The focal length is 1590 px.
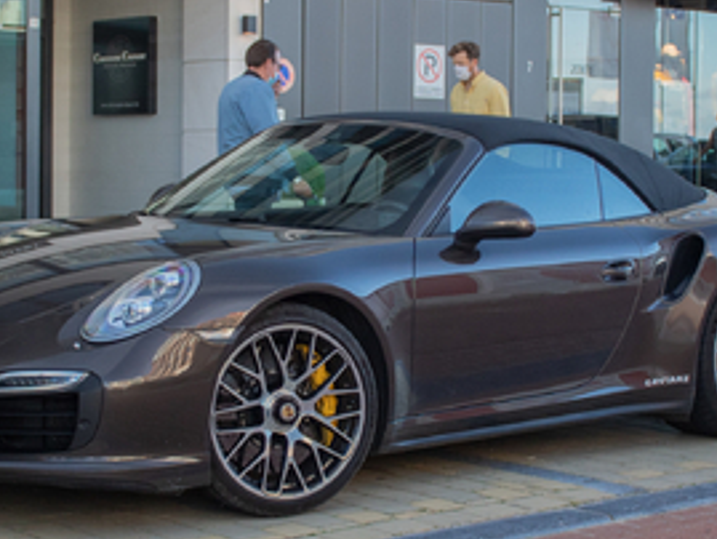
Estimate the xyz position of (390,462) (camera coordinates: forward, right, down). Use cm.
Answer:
(664, 13, 80)

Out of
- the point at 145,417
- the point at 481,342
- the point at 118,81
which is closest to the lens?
the point at 145,417

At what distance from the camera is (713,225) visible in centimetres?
709

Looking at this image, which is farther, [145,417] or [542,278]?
[542,278]

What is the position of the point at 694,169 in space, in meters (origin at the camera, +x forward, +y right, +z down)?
(20.68, 4.35, -1.30)

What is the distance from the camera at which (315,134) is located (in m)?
6.84

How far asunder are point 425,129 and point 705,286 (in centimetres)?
142

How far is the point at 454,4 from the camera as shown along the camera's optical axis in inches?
693

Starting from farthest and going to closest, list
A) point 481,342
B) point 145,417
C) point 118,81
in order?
point 118,81, point 481,342, point 145,417

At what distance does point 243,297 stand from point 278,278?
167 millimetres

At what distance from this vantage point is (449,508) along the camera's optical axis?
19.1ft

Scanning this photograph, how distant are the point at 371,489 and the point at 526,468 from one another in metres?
0.81

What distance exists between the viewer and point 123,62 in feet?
55.5

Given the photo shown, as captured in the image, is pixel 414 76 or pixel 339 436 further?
pixel 414 76

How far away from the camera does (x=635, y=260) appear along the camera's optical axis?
664 cm

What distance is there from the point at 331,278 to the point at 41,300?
1.00m

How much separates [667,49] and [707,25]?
0.97m

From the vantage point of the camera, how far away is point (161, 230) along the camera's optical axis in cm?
608

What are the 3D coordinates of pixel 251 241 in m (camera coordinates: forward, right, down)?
(5.79, -0.39, -0.10)

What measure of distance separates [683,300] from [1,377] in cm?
309

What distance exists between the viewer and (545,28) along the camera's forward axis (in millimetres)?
18597

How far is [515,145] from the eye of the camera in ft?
21.5

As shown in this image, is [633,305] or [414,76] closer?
[633,305]
